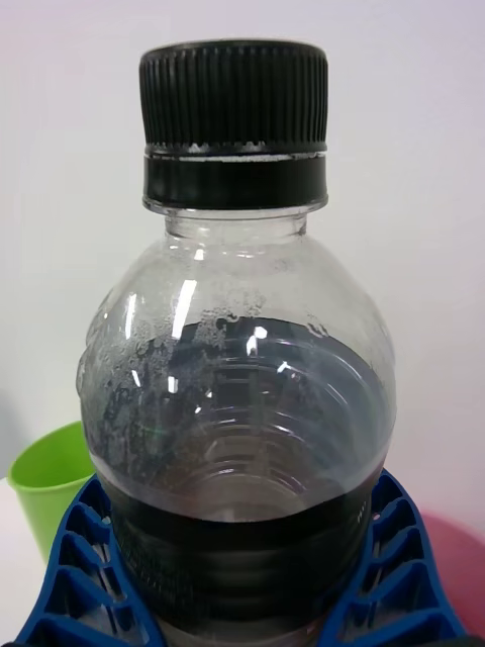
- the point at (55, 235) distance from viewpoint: 54 cm
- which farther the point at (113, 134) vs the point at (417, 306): the point at (113, 134)
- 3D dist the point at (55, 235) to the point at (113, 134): 19 cm
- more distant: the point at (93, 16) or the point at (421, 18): the point at (93, 16)
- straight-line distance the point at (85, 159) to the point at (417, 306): 39 cm
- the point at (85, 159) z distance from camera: 45 cm
